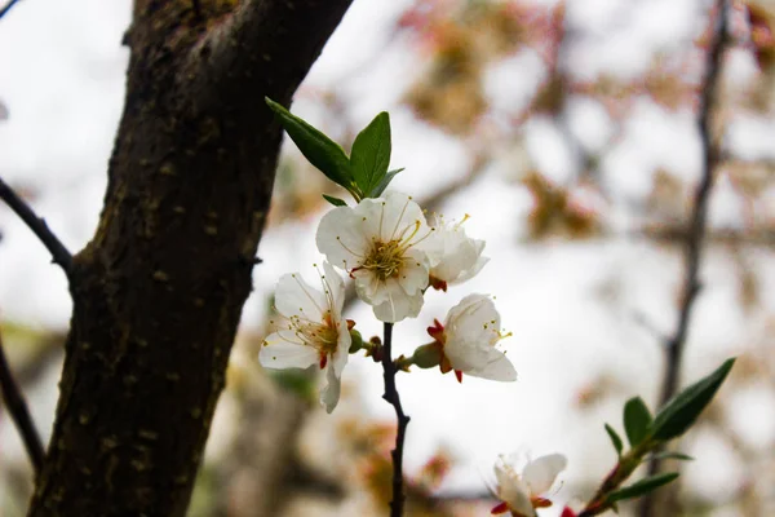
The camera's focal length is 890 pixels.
Operator: What's the depth of the white blossom at (x=310, y=330) in this frame, in inches? Roughly is fine.
Robot: 8 inches, roughly.
Operator: Estimate the distance from the camera to the point at (x=153, y=260). In inches, please. Roughly is fine.
Robot: Roughly 9 inches.
Operator: Quick one: depth of the point at (x=252, y=98), in inches? Roughly is fine.
Robot: The point at (x=252, y=98) sits about 9 inches away.
